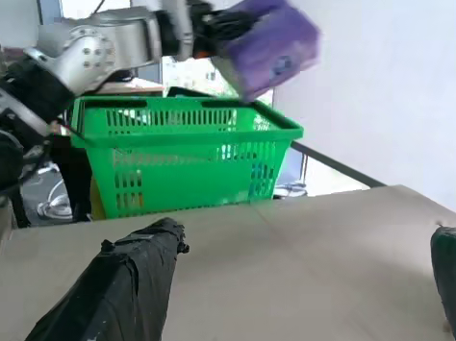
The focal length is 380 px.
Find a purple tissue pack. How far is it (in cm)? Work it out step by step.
Location: (279, 48)
Edges: (219, 68), (305, 16)
Apparent size = √((305 − 219)² + (68 − 16)²) = 100 px
Actual size ≈ 12.0 cm
Distance = focal length × actual size / apparent size = 380 × 12.0 / 100 = 45.6 cm
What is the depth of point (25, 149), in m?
0.35
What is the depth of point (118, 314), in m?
0.06
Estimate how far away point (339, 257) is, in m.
0.56
